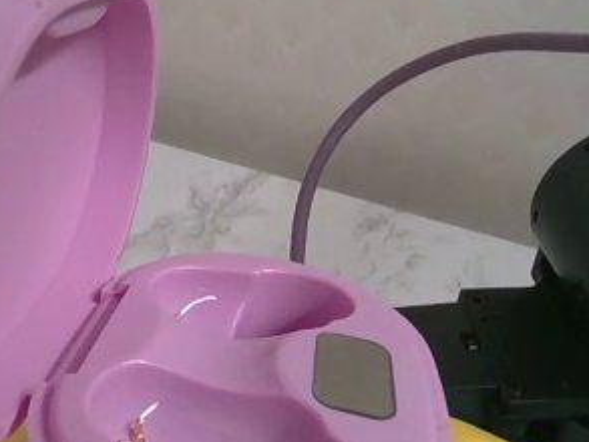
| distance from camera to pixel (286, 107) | 80.0 centimeters |
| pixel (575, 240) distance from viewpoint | 23.6 centimeters |
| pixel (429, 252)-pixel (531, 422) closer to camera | pixel (531, 422) |
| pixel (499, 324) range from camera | 26.2 centimeters |
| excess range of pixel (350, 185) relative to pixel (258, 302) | 70.9 centimeters |
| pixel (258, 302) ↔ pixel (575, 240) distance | 15.1 centimeters |
